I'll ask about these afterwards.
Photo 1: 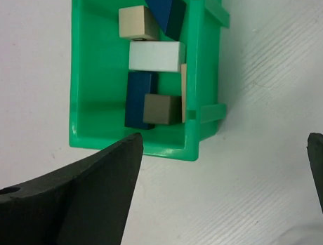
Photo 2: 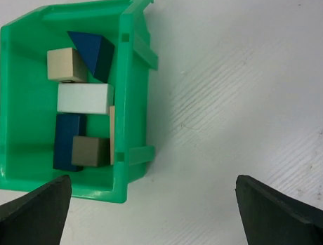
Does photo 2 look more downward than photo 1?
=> no
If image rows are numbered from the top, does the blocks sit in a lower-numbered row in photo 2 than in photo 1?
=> no
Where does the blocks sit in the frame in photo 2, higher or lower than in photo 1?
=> lower
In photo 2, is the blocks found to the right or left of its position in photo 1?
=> left
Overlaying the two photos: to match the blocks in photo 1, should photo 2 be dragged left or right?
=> right
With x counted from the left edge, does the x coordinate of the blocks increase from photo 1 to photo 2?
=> no
